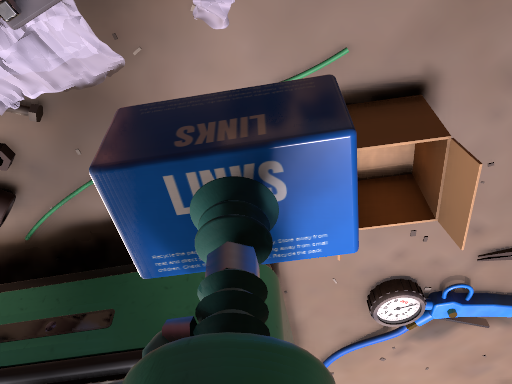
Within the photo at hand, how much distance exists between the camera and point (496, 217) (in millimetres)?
547

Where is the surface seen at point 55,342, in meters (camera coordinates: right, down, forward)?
(-0.206, 0.155, 0.450)

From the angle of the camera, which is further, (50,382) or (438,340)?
(438,340)

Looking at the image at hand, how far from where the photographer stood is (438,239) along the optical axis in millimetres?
569

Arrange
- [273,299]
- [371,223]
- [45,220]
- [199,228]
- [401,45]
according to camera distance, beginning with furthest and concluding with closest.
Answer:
[45,220]
[273,299]
[371,223]
[401,45]
[199,228]

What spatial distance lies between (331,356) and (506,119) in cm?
45.8

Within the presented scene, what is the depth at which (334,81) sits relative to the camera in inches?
5.09

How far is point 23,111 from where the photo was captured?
0.426 m

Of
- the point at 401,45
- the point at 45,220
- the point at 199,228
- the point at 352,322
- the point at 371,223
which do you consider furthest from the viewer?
the point at 352,322

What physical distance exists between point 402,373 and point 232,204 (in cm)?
78.3

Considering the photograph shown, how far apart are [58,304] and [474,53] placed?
19.90 inches

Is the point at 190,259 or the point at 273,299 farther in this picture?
the point at 273,299

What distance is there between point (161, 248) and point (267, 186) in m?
0.039

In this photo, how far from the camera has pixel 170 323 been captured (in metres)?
0.093

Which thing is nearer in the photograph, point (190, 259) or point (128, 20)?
point (190, 259)

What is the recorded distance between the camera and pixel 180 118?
0.414 ft

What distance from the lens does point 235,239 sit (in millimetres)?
107

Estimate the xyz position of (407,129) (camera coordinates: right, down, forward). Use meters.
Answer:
(0.136, -0.056, 0.394)

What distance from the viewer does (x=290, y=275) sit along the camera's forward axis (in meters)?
0.605

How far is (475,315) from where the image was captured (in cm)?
63.1

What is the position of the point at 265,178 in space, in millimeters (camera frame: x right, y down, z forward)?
(3, -4, 116)

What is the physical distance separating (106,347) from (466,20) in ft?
1.508
